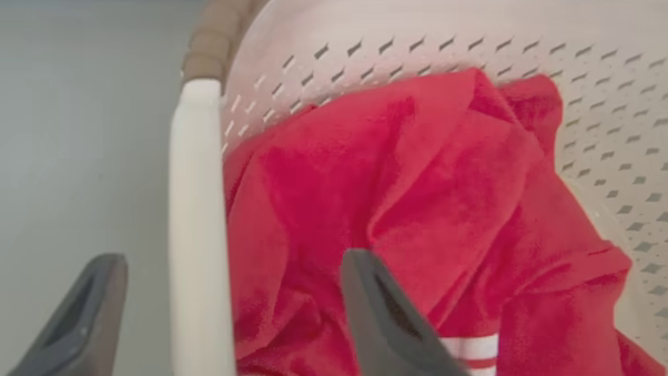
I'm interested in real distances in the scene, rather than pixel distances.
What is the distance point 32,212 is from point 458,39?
188mm

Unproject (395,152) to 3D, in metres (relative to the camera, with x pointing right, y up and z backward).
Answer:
(0.021, 0.013, -0.197)

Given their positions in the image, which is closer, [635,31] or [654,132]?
[635,31]

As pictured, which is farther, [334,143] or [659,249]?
[659,249]

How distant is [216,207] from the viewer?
3.87 inches

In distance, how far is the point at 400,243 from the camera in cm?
19.2

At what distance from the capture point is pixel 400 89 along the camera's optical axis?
0.668ft

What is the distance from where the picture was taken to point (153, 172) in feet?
0.787

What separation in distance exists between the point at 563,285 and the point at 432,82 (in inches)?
3.44

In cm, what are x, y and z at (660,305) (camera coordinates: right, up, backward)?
(16.7, -6.1, -30.6)

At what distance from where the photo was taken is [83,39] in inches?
9.69

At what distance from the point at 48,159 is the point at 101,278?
168 millimetres

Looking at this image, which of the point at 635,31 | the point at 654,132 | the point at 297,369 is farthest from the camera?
the point at 654,132

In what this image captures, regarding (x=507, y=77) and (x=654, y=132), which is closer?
(x=507, y=77)

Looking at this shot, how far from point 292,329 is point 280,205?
45 millimetres

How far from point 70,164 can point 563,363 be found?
0.214 metres

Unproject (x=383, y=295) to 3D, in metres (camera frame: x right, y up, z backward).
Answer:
(0.007, -0.017, -0.088)

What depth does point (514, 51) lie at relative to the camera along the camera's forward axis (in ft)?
0.722

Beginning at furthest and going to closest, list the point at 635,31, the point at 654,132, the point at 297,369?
the point at 654,132
the point at 635,31
the point at 297,369

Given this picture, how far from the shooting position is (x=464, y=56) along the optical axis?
212mm

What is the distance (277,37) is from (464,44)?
80mm

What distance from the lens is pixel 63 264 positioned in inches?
8.56

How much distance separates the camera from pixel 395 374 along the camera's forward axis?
0.255 ft
